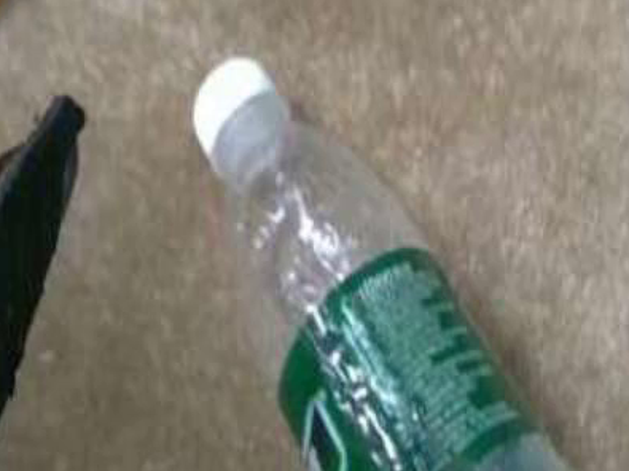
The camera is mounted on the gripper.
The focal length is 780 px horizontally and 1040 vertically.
Input: I'd like to know the distance between the point at 499,198 and the point at 521,252. Give it in inches.
Output: approx. 0.7 inches
Input: What's the straight distance from the point at 582,209 over to the point at 129,438? Give it in inches.
Output: approx. 7.1 inches
Input: How much depth separates the point at 365,307 from the point at 521,252? Give it in inches.
Output: approx. 2.1 inches
Input: Estimate the distance that separates the point at 617,214 and the point at 400,112. Give it in inches.
Output: approx. 3.5 inches
Input: What's the distance from my viewpoint to the point at 617,214? Give it in inches.
Output: approx. 11.2 inches
Input: Give the depth of the point at 129,438 relative to the camera. Give it in inches.
Output: approx. 11.6 inches
Input: Looking at this photo, what's the depth of the point at 400,112? Give it in inches.
Output: approx. 12.3 inches
